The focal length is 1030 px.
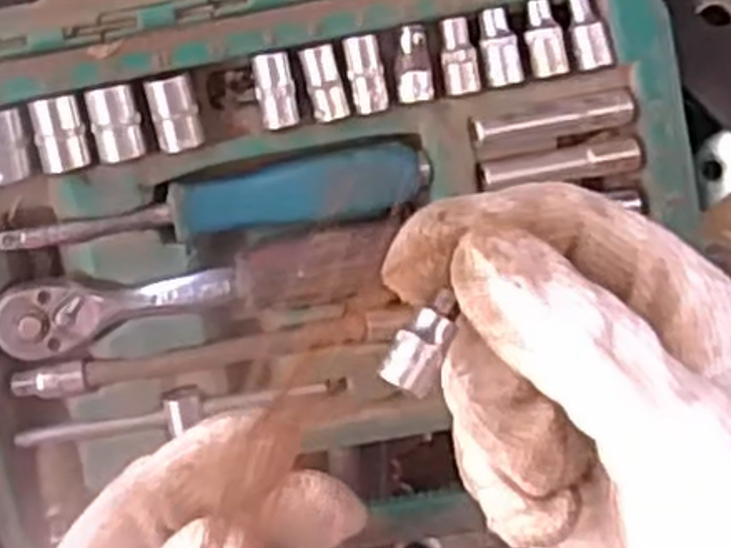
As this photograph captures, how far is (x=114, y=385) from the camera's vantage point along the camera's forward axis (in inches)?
14.13

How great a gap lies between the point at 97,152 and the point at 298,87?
71 mm

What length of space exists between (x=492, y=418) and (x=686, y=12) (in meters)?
0.21

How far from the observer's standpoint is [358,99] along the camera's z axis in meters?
0.34

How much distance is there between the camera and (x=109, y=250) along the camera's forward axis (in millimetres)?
347

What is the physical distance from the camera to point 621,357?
231mm

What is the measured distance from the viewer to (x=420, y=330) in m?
0.24

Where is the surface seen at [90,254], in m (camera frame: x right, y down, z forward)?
(-0.095, -0.007, 0.346)

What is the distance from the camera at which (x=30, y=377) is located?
358mm

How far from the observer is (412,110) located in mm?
349

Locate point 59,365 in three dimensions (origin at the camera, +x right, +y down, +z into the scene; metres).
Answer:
(-0.108, 0.032, 0.358)

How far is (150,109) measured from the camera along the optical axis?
332 mm

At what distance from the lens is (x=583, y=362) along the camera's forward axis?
0.23 meters

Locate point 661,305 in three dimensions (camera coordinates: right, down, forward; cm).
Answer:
(6.5, 0.5, 26.1)
